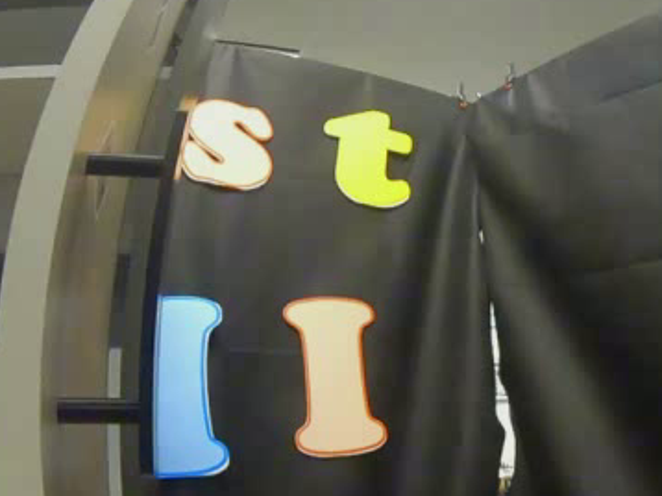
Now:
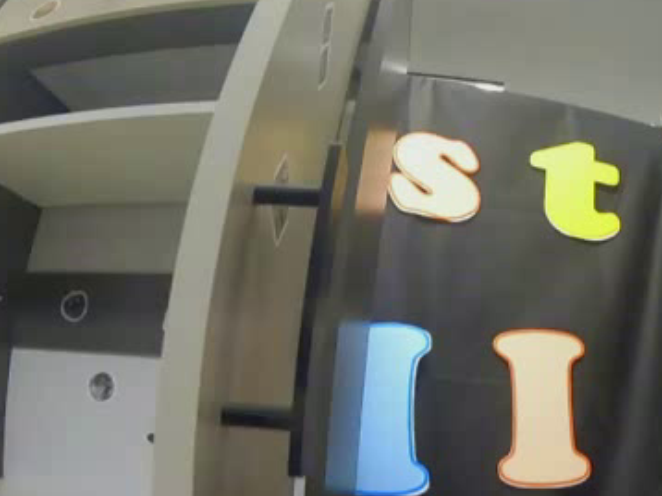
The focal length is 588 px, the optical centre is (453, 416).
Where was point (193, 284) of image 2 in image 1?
[29, 264]
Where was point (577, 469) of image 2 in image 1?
[374, 435]
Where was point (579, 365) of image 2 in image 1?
[369, 332]
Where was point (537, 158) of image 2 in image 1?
[331, 126]
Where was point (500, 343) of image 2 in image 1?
[290, 312]
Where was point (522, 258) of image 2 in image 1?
[311, 226]
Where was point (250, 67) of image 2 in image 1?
[101, 31]
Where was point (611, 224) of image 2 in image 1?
[401, 192]
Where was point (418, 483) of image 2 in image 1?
[219, 461]
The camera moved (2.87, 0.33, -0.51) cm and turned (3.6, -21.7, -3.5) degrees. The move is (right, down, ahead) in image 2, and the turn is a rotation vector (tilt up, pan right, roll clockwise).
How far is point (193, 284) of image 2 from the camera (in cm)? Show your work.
In image 1: (29, 264)
Lens distortion: too large to triangulate
Depth by eye ≈ 19.6 cm
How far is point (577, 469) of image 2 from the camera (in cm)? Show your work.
In image 1: (374, 435)
Lens distortion: too large to triangulate
Depth by eye ≈ 105.1 cm
